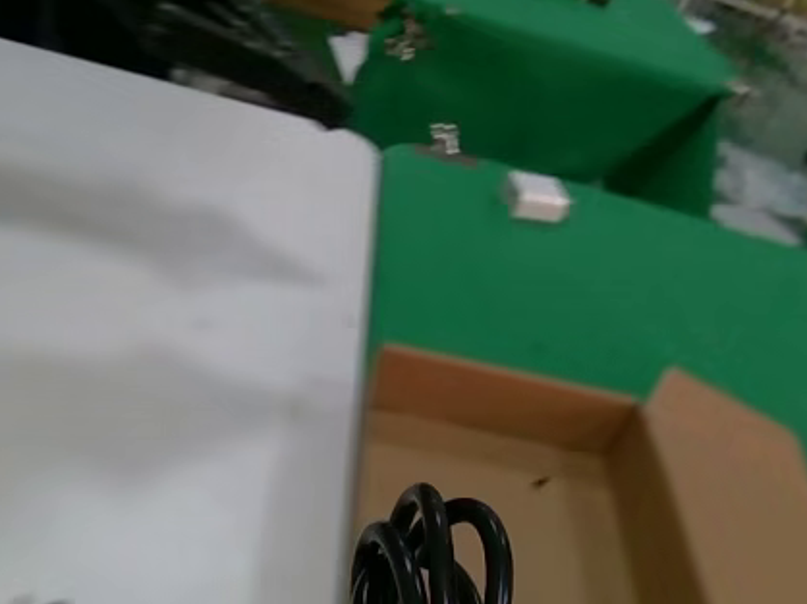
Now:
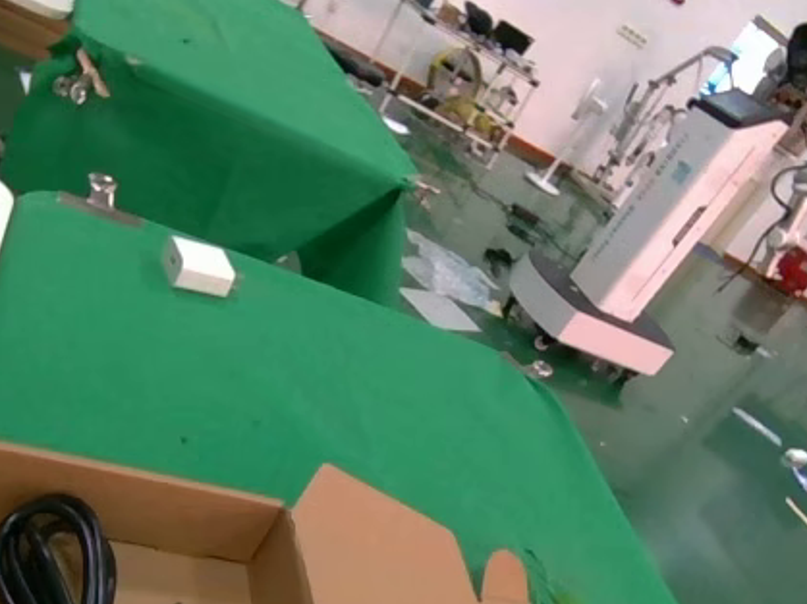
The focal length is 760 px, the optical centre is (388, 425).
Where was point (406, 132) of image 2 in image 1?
[711, 29]
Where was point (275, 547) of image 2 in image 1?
[630, 440]
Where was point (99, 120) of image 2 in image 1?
[422, 72]
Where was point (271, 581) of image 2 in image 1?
[627, 466]
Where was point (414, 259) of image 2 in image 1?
[722, 171]
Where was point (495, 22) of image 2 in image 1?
out of view
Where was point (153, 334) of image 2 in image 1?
[501, 261]
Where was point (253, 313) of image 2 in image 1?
[584, 235]
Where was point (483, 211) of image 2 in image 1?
[804, 107]
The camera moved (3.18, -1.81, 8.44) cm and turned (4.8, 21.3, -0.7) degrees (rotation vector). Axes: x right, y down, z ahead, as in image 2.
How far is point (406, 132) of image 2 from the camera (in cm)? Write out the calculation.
In image 1: (711, 29)
Lens distortion: small
With the camera's turn undone = (711, 29) rotated by (-4.8, -21.3, 0.7) degrees = (409, 136)
Disparity in y = 136 − 132 = 4 px, too small to triangulate
Depth by eye ≈ 522.5 cm
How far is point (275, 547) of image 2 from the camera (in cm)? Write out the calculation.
In image 1: (630, 440)
Lens distortion: small
With the camera's turn undone = (630, 440) rotated by (-4.8, -21.3, 0.7) degrees = (339, 504)
Disparity in x = 339 − 275 = 64 px
Pixels from centre = 339 − 388 = -49 px
Depth = (focal length × move right − pixels from centre × move ahead) ÷ disparity = (760 × 3.18 − (-49) × 8.44) ÷ 64 = (2416.8 − (-413.56)) ÷ 64 = 2830.36 ÷ 64 = 44.2 cm
